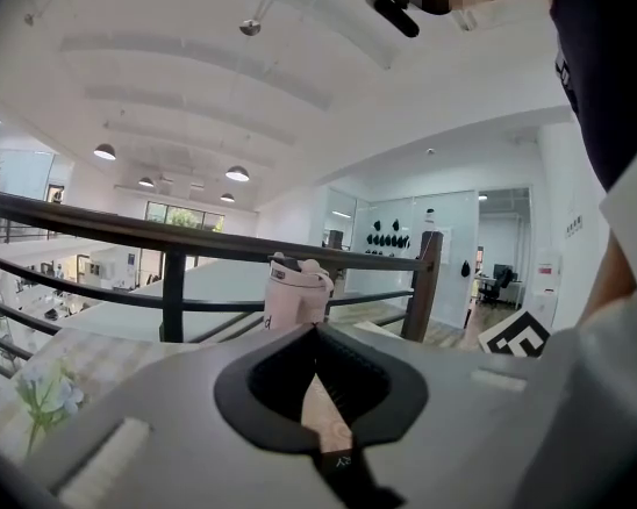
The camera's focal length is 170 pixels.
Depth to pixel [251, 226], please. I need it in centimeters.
653

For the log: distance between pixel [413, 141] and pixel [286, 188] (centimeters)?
348

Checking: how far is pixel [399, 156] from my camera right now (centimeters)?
185

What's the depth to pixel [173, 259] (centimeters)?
42

